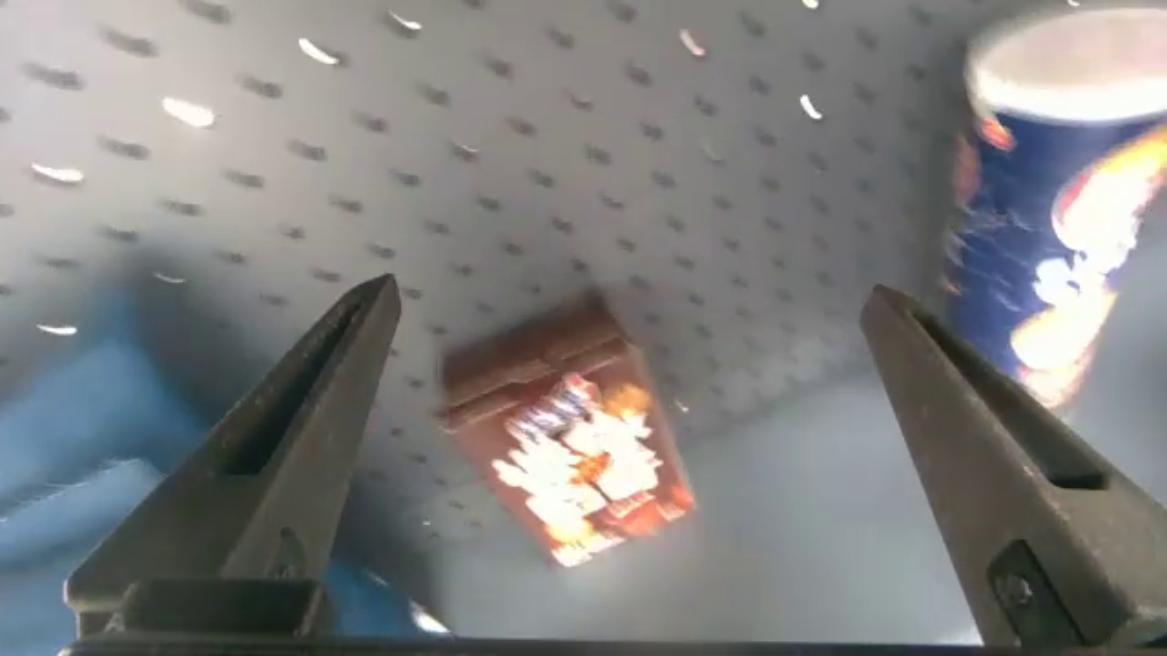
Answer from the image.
What gripper opening do I need for the brown box? Answer in a sentence. Answer: Side to side, the width of the brown box is about 8.8 centimeters.
